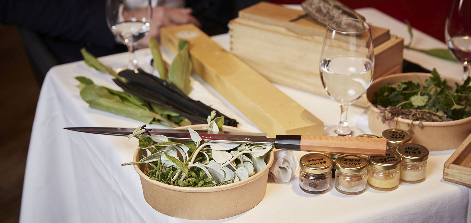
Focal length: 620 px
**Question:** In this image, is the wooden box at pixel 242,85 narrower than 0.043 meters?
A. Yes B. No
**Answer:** B

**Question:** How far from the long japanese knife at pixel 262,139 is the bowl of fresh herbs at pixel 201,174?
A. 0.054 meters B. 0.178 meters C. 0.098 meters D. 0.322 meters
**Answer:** C

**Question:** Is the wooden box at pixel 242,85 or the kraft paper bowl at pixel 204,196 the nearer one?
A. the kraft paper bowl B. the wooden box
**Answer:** A

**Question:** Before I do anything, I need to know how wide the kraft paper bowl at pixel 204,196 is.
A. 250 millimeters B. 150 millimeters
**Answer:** B

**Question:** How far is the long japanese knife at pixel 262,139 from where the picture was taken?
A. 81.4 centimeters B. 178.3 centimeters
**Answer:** A

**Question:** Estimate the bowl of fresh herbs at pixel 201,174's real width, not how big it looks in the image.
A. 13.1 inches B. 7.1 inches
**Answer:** B

